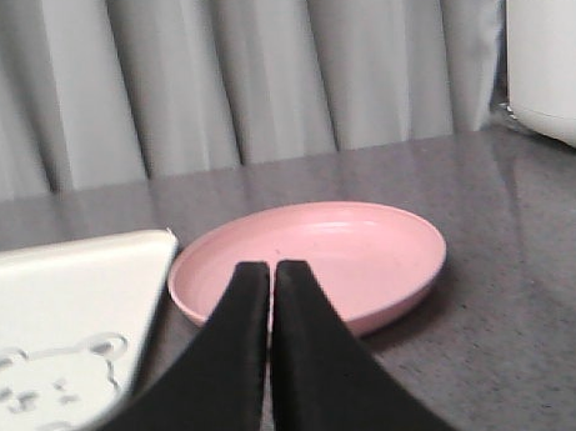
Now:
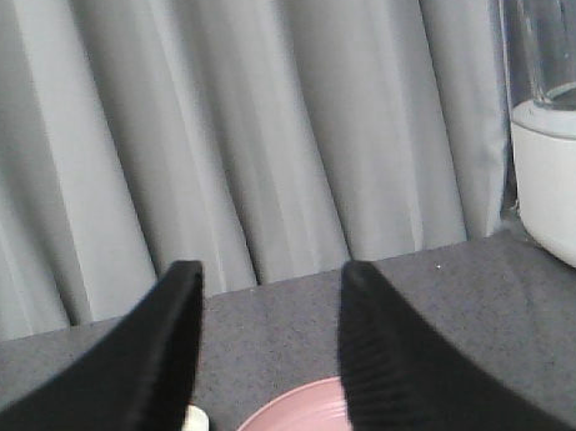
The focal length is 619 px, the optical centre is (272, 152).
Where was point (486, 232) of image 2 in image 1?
[474, 127]
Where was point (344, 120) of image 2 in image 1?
[338, 1]
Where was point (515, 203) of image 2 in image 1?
[506, 94]
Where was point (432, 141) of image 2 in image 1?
[426, 26]
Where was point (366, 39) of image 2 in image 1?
out of view
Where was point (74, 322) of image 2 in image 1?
[55, 194]
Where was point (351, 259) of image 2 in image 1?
[337, 147]
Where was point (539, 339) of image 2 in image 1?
[515, 191]
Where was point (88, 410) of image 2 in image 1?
on the gripper
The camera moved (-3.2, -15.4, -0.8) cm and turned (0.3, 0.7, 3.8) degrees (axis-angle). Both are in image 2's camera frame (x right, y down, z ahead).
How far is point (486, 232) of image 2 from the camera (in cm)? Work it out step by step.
In image 1: (474, 127)
Lens distortion: small
With the camera's turn undone = (474, 127) rotated by (-0.3, -0.7, -3.8) degrees = (464, 117)
Disparity in y = 117 − 232 = -115 px
Pixels from centre = 117 − 152 = -35 px
Depth = (focal length × move down − pixels from centre × move ahead) ÷ disparity = (619 × (-15.4) − (-35) × (-0.8)) ÷ (-115) = (-9532.6 − 28) ÷ (-115) = -9560.6 ÷ (-115) = 83.1 cm
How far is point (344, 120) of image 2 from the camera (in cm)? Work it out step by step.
In image 1: (338, 1)
Lens distortion: small
With the camera's turn undone = (338, 1) rotated by (-0.3, -0.7, -3.8) degrees = (320, 1)
Disparity in y = 1 − 120 = -119 px
Pixels from centre = 1 − 152 = -151 px
Depth = (focal length × move down − pixels from centre × move ahead) ÷ disparity = (619 × (-15.4) − (-151) × (-0.8)) ÷ (-119) = (-9532.6 − 120.8) ÷ (-119) = -9653.4 ÷ (-119) = 81.1 cm
